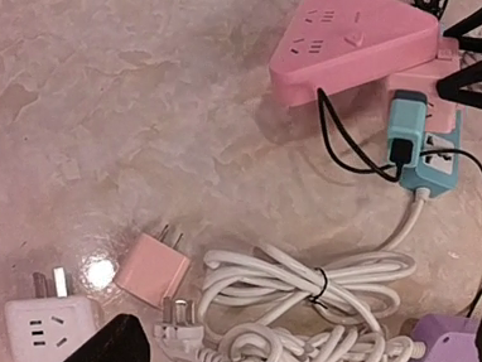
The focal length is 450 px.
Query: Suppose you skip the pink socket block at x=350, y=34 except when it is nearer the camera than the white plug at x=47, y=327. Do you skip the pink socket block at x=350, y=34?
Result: Yes
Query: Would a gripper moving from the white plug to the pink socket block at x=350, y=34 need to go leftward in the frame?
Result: No
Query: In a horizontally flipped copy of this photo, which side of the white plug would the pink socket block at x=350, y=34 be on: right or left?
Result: Left
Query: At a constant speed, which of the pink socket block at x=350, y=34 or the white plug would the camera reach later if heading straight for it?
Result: The pink socket block
